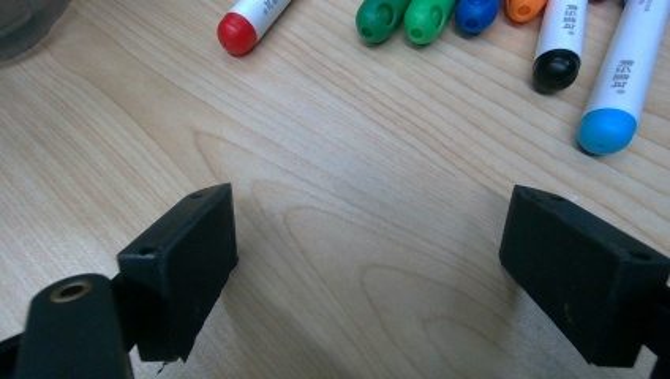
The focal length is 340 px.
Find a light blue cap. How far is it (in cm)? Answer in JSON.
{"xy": [607, 127], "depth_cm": 10.8}
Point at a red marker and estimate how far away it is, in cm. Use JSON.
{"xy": [247, 21], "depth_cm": 13.3}
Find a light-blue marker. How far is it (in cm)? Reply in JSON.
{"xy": [615, 106], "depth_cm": 10.9}
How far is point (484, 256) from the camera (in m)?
0.10
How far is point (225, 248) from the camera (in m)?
0.08
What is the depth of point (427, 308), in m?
0.10
